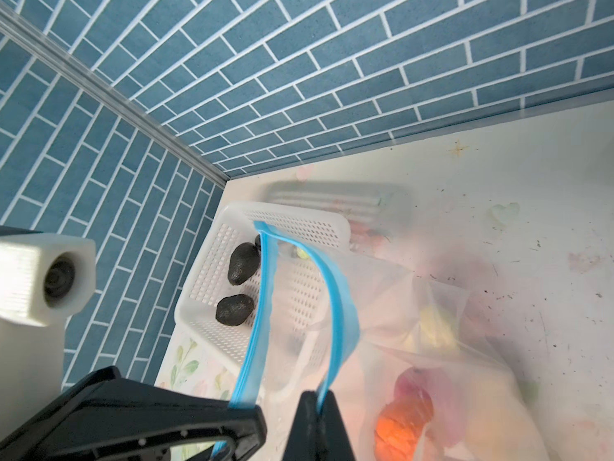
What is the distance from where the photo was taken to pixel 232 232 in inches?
24.38

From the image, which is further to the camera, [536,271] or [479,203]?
[479,203]

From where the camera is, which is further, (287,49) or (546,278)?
(287,49)

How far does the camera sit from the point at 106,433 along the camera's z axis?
0.100m

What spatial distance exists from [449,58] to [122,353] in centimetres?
87.6

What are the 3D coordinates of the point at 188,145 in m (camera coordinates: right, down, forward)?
(-0.330, -0.219, 0.804)

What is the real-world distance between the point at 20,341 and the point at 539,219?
19.28 inches

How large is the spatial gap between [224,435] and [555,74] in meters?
0.560

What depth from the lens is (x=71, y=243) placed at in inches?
4.54

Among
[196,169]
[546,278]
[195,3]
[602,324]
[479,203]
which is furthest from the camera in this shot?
[196,169]

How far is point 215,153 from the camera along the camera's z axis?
0.806 m

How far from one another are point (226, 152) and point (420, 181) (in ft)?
1.747

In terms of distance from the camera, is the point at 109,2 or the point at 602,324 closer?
the point at 602,324

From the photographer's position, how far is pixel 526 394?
0.295m

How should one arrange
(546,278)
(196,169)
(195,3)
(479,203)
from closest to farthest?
1. (546,278)
2. (479,203)
3. (195,3)
4. (196,169)

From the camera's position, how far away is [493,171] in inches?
16.47

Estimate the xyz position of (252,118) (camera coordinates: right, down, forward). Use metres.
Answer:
(-0.119, -0.229, 0.635)

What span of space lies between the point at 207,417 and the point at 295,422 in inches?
2.19

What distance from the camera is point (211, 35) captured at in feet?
1.587

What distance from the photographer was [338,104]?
536 millimetres

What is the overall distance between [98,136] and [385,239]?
2.235 feet

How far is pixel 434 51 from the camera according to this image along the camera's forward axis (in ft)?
1.344

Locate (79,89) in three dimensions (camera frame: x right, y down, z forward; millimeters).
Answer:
(-501, -290, 646)
